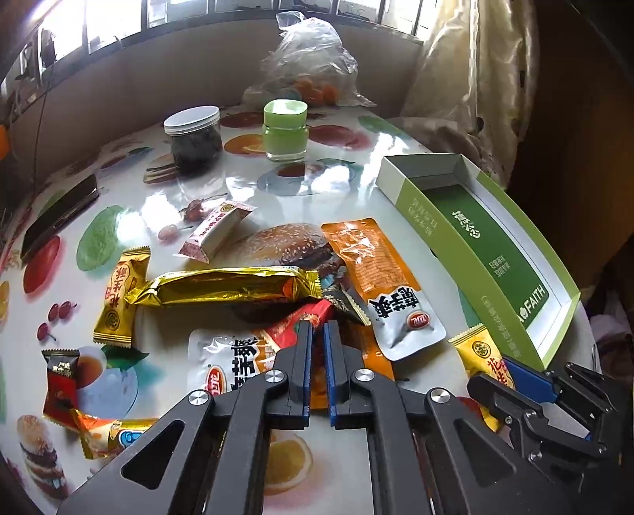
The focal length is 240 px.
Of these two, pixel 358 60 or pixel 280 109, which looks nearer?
pixel 280 109

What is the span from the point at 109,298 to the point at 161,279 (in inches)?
1.87

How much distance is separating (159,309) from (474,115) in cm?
71.4

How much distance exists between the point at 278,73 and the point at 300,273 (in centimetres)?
38.3

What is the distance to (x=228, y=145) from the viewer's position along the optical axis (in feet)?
0.93

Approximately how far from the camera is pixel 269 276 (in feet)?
0.49

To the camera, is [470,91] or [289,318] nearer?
[289,318]

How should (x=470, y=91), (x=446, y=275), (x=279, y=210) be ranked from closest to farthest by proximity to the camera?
(x=446, y=275), (x=279, y=210), (x=470, y=91)

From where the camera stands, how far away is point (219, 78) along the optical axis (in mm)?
361

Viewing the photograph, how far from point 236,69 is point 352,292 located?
505 millimetres

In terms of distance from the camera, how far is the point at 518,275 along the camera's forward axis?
0.633 ft

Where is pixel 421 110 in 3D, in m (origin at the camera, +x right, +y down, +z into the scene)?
(0.309, -0.452, 0.554)

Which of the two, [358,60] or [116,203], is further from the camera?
[358,60]

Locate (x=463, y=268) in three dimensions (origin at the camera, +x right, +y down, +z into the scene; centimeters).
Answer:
(12.0, 0.2, 17.1)

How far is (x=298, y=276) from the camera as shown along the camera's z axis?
0.15 m

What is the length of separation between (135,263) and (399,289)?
19.6cm

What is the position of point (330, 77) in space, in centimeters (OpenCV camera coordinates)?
(2.7, -32.5, 32.7)

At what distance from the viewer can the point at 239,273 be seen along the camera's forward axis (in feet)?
0.48

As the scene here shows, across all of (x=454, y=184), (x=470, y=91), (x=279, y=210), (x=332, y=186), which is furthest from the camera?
(x=470, y=91)

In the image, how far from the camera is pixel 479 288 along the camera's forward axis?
15.9 centimetres

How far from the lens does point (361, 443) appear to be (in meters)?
0.11

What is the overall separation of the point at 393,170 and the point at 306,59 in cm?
28.8

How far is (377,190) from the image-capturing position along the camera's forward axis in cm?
24.6
